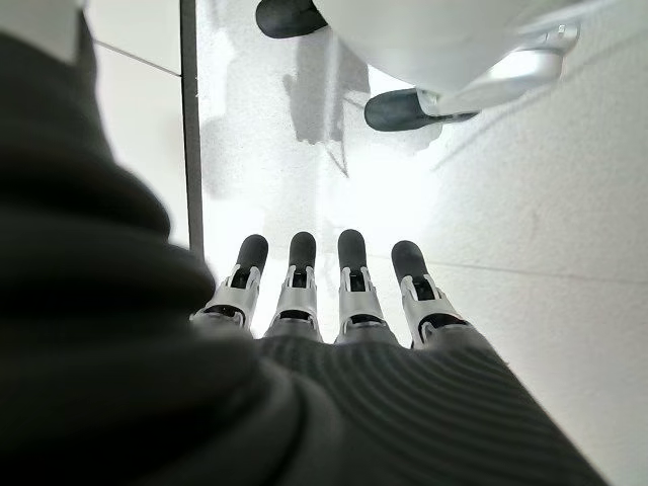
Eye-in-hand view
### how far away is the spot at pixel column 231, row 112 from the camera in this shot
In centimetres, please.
Approx. 56.4cm.

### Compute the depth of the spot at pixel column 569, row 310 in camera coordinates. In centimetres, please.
Approx. 56.2cm.

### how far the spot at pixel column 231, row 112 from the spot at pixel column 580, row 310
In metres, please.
Approx. 0.756m.

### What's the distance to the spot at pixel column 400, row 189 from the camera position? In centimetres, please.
Approx. 55.6cm.

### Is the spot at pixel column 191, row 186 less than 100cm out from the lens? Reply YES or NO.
YES.

